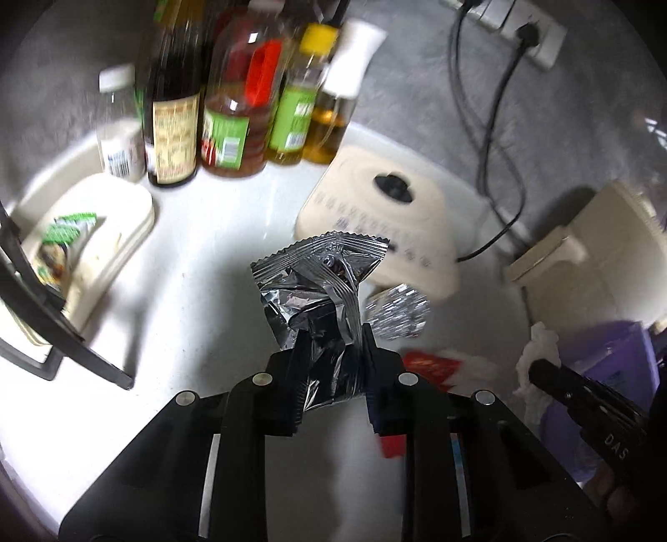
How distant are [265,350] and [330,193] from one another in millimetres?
169

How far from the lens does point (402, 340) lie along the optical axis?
0.213m

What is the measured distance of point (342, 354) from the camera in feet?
0.311

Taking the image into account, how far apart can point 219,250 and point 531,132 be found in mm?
446

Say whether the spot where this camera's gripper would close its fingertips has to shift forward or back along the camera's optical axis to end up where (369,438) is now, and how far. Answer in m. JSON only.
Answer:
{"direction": "forward", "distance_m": 0.023}

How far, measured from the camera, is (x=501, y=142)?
294 millimetres

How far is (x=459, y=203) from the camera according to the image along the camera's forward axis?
0.378 meters

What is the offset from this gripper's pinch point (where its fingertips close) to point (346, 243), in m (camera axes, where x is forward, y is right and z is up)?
(-0.018, 0.006, 0.046)

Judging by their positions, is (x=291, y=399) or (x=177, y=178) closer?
(x=291, y=399)

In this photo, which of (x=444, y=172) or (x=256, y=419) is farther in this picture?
(x=444, y=172)

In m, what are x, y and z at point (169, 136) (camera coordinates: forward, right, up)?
(0.181, -0.153, 0.124)

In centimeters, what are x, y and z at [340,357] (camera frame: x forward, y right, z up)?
(9.5, 0.3, -3.4)

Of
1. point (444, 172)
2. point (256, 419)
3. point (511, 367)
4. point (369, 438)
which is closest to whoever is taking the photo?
point (256, 419)

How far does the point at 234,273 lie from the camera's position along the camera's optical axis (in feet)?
0.658

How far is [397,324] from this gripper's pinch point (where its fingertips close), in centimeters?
8.1

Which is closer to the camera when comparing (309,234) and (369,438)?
(369,438)

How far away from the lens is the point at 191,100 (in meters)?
0.171

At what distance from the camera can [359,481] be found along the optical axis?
0.429 ft

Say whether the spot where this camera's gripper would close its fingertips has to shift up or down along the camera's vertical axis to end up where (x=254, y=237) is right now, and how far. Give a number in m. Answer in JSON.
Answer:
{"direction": "up", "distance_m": 0.064}

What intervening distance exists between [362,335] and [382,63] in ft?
1.196

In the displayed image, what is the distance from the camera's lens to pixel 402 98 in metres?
0.304

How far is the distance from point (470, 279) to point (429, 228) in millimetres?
93

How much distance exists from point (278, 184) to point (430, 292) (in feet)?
0.683

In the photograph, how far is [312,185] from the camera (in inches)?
12.14

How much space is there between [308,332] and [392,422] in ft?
0.155

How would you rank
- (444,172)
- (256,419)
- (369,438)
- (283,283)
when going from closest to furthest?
(256,419), (283,283), (369,438), (444,172)

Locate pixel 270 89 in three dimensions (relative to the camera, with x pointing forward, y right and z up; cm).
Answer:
(20.3, -6.1, 17.5)
